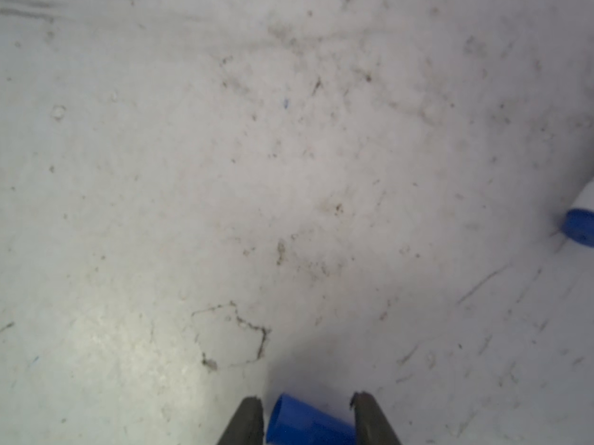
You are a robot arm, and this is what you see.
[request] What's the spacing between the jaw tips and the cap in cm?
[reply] 0.8 cm
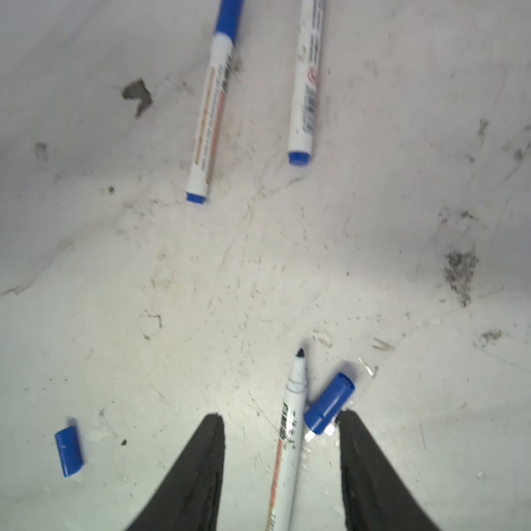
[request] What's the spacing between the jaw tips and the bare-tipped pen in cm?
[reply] 9.9 cm
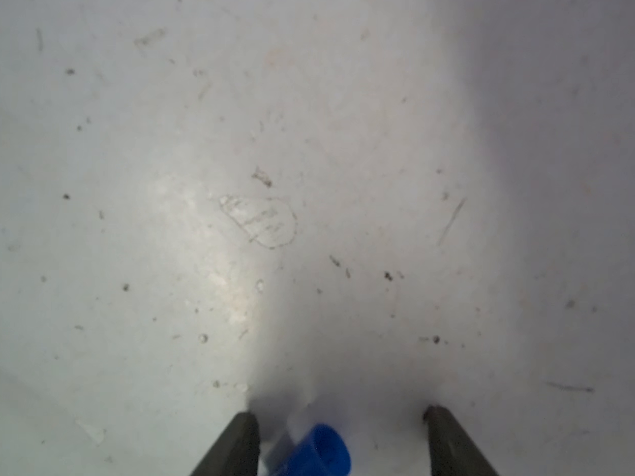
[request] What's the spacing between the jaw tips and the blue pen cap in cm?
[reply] 1.3 cm
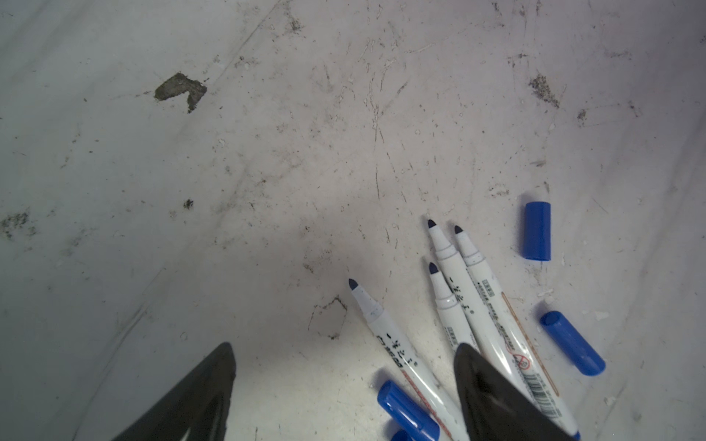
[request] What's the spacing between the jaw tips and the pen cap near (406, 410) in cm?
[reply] 7.5 cm
